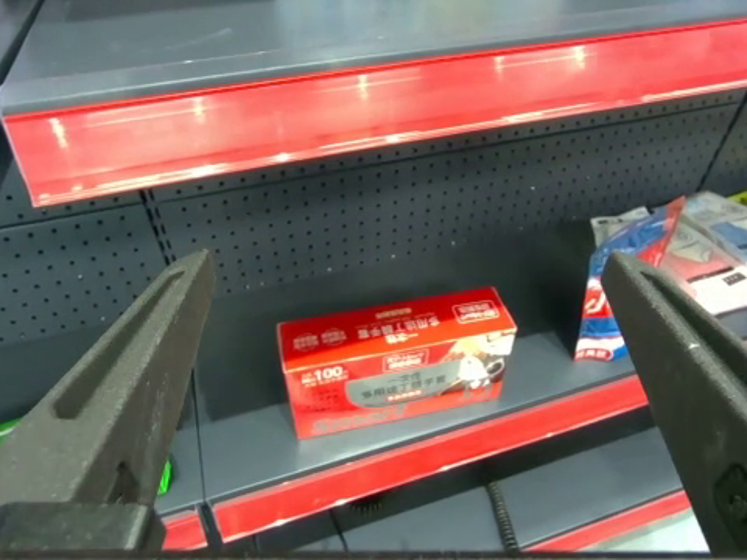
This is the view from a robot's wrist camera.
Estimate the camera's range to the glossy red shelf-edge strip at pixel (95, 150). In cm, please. 23.4 cm
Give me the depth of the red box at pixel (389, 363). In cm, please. 50.8 cm
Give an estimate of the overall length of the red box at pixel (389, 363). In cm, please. 23.6 cm
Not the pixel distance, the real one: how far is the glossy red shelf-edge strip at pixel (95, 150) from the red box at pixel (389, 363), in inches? 13.4 in
